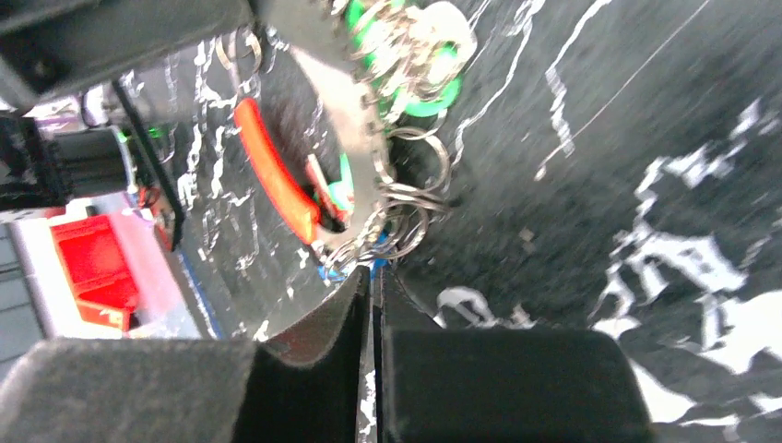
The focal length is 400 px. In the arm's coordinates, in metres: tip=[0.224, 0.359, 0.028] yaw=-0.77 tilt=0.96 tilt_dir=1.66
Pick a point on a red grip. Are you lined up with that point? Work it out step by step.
Red grip: pixel (297, 208)
Where the gripper would land, going straight down: (392, 264)
Error right in the picture ~ -0.043 m
Error up in the picture ~ 0.017 m
Picture right, in the arm's axes = (cos(yaw), sin(yaw)) = (cos(-0.77), sin(-0.77)) = (0.718, -0.696)
Picture up, in the arm's axes = (-sin(yaw), cos(yaw)) = (0.696, 0.718)
Move = error right * picture right + error up * picture up = -0.043 * (0.718, -0.696) + 0.017 * (0.696, 0.718) = (-0.019, 0.042) m
New position = tip + move = (0.224, 0.359) + (-0.019, 0.042) = (0.205, 0.401) m
Length of the move = sqrt((-0.019)**2 + 0.042**2) = 0.046 m
Lined up (within 0.02 m)? 0.046 >= 0.02, so no
